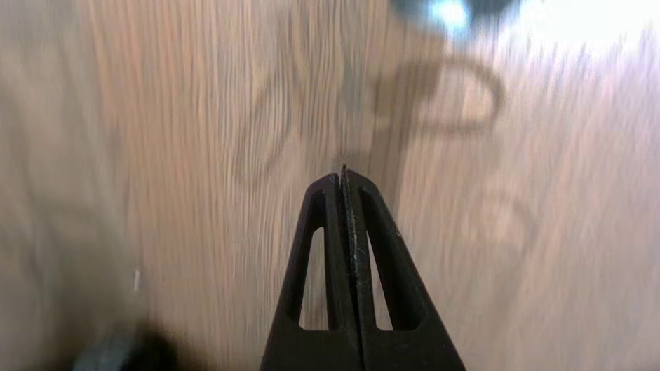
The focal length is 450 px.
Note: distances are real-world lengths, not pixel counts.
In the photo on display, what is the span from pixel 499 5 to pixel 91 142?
0.382 meters

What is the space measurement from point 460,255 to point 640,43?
0.663ft

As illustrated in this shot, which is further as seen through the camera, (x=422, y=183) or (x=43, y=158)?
(x=43, y=158)

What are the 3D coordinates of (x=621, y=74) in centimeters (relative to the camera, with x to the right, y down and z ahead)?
(19.7, -7.5, 31.8)

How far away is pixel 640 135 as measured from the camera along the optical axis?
0.332m

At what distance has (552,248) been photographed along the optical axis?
38.2 centimetres

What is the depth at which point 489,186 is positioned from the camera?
1.218 feet

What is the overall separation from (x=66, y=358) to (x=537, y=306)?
0.622 m

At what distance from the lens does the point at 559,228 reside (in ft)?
1.228

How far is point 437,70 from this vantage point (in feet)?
1.121

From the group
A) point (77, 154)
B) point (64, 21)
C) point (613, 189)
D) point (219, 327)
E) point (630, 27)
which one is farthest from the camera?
point (219, 327)

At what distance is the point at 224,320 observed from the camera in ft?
1.658

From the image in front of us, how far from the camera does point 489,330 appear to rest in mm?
431

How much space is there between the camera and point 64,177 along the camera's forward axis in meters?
0.467

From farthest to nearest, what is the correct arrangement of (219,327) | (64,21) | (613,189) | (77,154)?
(219,327), (77,154), (64,21), (613,189)

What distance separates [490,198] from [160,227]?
0.326 m

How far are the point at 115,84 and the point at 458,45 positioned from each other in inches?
11.73

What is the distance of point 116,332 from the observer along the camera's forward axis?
0.563 m

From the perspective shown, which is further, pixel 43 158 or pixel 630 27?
pixel 43 158

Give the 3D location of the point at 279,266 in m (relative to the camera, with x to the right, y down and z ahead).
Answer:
(-0.054, 0.082, 0.456)

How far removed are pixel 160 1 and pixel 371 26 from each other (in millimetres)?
172

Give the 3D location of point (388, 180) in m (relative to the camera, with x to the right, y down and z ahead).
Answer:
(0.048, -0.004, 0.388)

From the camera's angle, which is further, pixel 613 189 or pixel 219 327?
pixel 219 327
